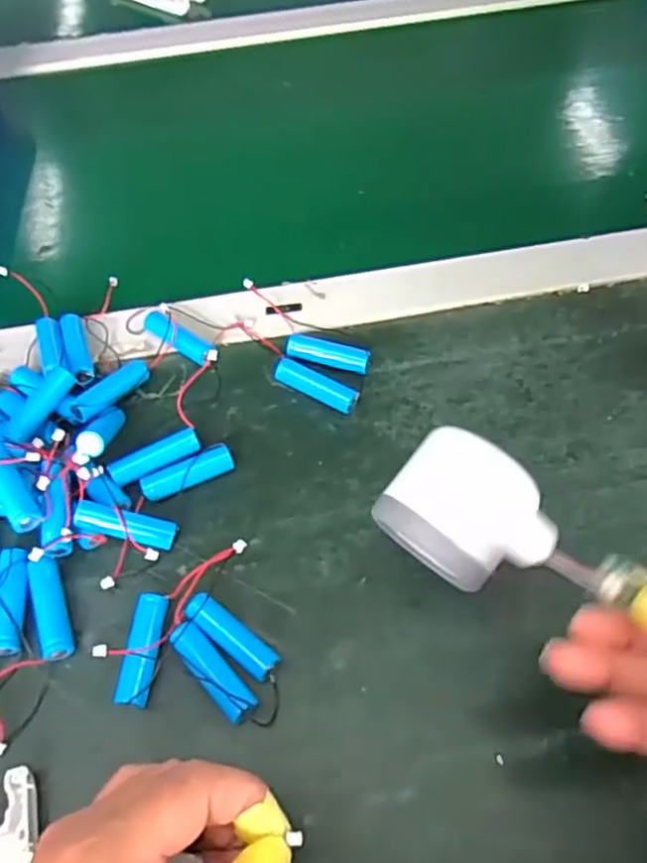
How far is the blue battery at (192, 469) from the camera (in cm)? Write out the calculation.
Opposite edges: (141, 493), (232, 455)
True size ≈ 5.3 cm
Size in pixels = √((232 − 141)² + (493 − 455)²) = 99 px
Focal length ≈ 670 px
Depth = focal length × true size / size in pixels = 670 × 5.3 / 99 = 35.9 cm
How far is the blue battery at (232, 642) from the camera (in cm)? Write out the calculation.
Opposite edges: (189, 600), (272, 671)
True size ≈ 5.1 cm
Size in pixels = √((272 − 189)² + (671 − 600)²) = 109 px
Depth = focal length × true size / size in pixels = 670 × 5.1 / 109 = 31.3 cm
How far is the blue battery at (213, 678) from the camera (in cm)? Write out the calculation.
Opposite edges: (176, 627), (246, 713)
True size ≈ 5.1 cm
Size in pixels = √((246 − 176)² + (713 − 627)²) = 111 px
Depth = focal length × true size / size in pixels = 670 × 5.1 / 111 = 30.8 cm
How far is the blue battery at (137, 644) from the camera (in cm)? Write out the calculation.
Opposite edges: (154, 593), (129, 706)
True size ≈ 5.5 cm
Size in pixels = √((154 − 129)² + (706 − 593)²) = 116 px
Depth = focal length × true size / size in pixels = 670 × 5.5 / 116 = 31.8 cm
